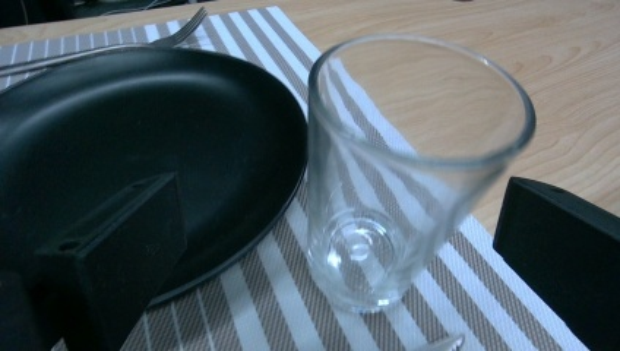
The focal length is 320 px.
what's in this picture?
a robot gripper's black fingers are on either side of a clear glass, which sits on a striped placemat beside a dark plate and a fork.

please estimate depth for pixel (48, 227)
6.8 inches

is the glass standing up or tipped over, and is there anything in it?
it's standing upright and looks empty.

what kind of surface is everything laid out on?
a light wood-look table

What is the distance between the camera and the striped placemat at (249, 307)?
6.1 inches

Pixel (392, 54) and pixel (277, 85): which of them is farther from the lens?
pixel (277, 85)

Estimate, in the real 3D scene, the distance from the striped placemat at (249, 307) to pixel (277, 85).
5.9 inches

